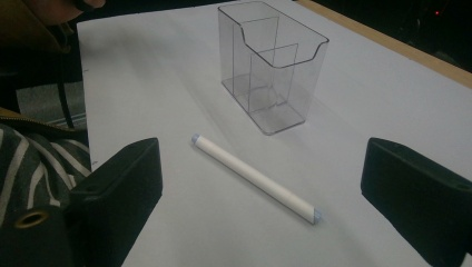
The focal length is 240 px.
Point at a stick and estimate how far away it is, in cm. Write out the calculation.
Pixel: (255, 178)
Edges: (193, 135), (320, 220)
Span in the image = sqrt((320 - 193)^2 + (220 - 135)^2) = 153 px
Real span: about 14.7 cm
Distance from the camera = focal length * real span / span in the image = 240 * 14.7 / 153 = 23.1 cm
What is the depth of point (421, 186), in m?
0.069
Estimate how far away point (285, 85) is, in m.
0.235
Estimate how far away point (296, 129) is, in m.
0.287
